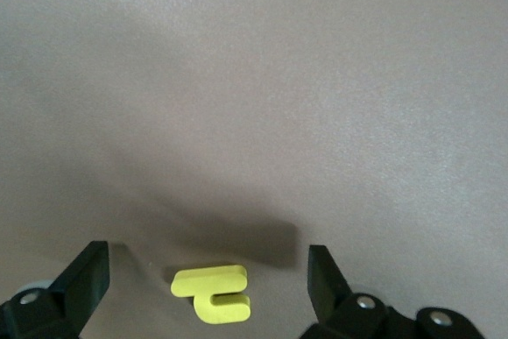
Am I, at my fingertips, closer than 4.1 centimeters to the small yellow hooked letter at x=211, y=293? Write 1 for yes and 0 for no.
1
